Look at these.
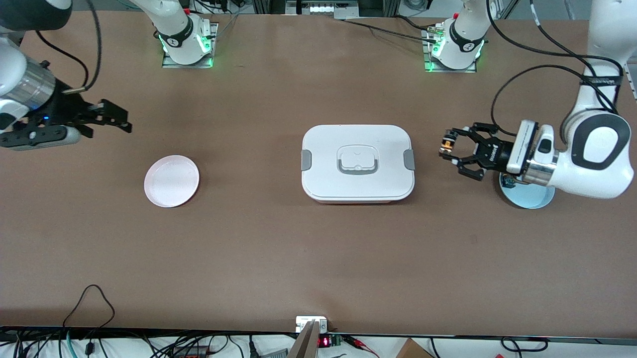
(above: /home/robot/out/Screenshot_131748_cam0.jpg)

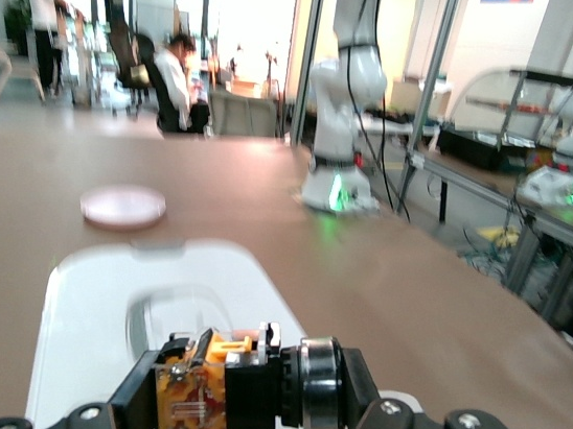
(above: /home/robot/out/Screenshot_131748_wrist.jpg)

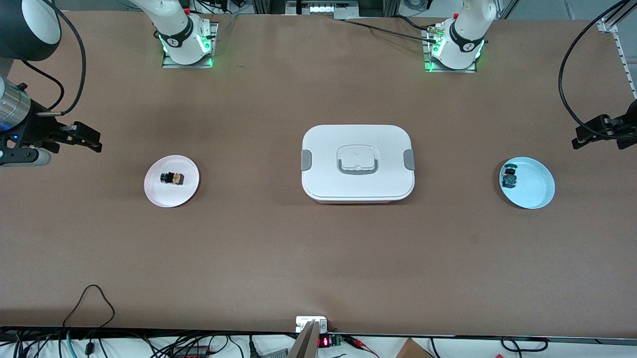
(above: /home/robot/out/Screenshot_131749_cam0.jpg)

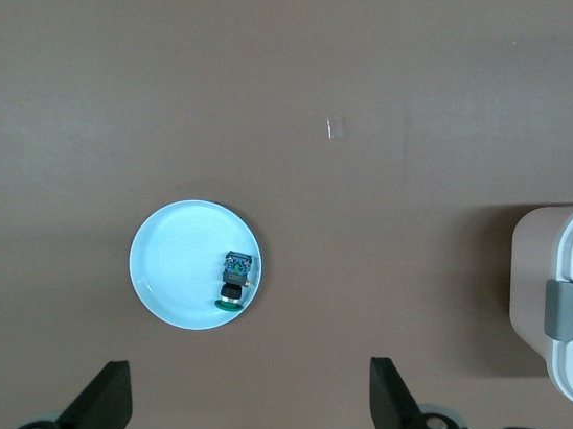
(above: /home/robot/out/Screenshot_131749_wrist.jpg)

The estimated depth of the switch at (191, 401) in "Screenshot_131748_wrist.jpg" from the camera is 130 millimeters.
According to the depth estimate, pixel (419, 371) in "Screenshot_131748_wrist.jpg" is 602 millimeters from the camera.
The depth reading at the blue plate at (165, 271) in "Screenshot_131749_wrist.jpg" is 580 millimeters.
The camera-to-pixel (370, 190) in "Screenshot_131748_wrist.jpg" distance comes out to 1211 millimeters.
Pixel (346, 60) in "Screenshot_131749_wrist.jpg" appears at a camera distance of 550 millimeters.
